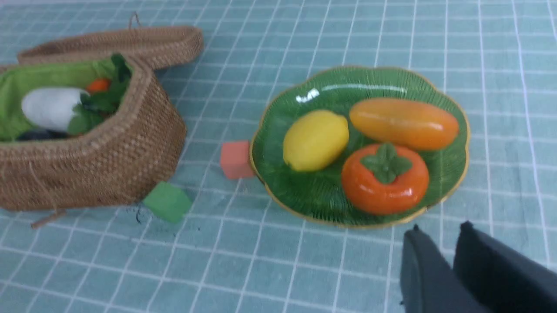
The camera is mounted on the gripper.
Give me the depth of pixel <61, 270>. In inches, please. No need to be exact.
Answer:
19 in
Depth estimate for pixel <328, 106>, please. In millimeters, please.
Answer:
541 mm
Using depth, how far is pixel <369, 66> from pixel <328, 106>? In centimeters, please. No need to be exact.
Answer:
10 cm
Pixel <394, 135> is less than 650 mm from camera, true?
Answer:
yes
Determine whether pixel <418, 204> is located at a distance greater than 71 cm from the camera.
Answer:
no
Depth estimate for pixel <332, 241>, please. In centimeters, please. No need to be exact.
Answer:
43 cm
